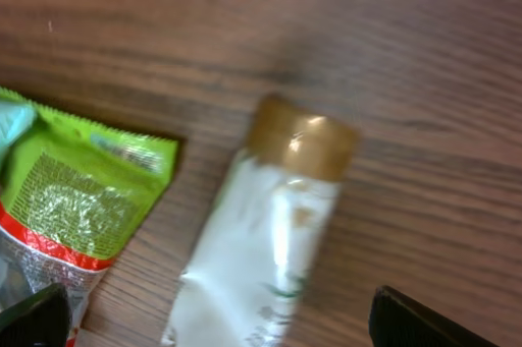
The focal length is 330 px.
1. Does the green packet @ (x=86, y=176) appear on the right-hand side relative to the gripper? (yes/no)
no
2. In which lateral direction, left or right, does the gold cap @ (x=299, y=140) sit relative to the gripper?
right
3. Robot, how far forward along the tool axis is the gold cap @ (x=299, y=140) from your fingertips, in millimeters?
approx. 63 mm
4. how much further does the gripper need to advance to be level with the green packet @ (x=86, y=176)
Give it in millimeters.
approx. 89 mm
